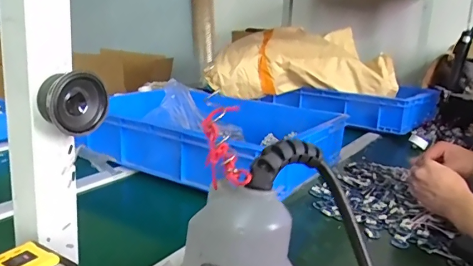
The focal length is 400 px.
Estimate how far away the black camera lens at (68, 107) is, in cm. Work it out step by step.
Opposite edges: (37, 103), (108, 103)
Actual span ≈ 6.0 cm
Apparent span = 108 - 37 = 71 px
Depth = focal length × actual span / apparent span = 400 × 6.0 / 71 = 33.8 cm
